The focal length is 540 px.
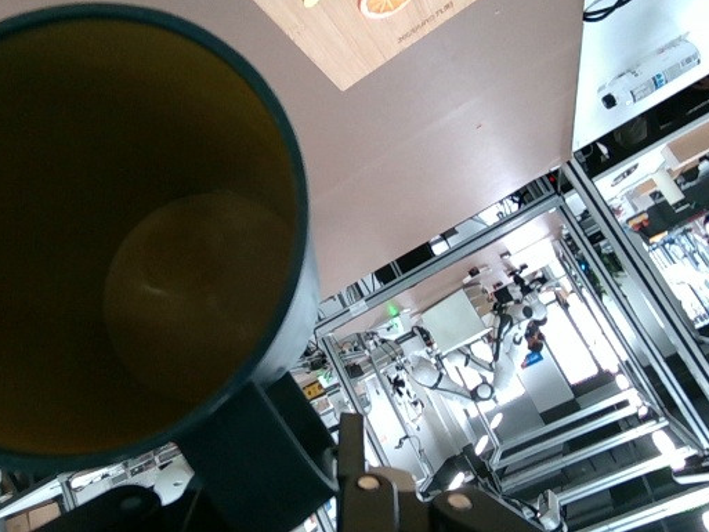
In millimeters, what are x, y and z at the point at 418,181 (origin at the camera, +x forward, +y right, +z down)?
(1106, 130, -174)

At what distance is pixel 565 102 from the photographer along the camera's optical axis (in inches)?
42.80

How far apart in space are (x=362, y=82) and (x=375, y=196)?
40.7 centimetres

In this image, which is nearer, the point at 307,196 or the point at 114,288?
the point at 307,196

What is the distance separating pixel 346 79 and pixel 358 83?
0.049 metres

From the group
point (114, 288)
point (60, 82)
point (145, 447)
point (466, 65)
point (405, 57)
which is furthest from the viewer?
point (466, 65)

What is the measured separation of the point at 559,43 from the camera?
825 mm

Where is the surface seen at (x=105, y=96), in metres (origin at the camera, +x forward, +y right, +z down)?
(0.117, -0.056, -0.038)

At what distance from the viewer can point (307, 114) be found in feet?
2.211

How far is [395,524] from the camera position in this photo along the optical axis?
102mm

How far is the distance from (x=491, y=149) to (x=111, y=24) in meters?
1.115

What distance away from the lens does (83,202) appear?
14.4 cm

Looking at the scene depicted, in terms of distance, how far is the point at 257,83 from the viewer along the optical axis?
0.095 m

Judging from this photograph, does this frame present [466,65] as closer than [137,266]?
No

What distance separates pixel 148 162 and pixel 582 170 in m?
1.594

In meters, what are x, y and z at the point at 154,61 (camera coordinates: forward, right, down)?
(0.106, -0.041, -0.041)

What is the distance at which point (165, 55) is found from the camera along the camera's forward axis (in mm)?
104

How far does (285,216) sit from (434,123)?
770 millimetres

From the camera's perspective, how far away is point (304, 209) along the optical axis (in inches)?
3.61

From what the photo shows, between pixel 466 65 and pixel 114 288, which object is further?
pixel 466 65

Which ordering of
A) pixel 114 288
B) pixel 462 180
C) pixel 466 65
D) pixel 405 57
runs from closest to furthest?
1. pixel 114 288
2. pixel 405 57
3. pixel 466 65
4. pixel 462 180

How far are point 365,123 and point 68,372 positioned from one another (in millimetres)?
687

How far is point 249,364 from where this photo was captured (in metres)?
0.088
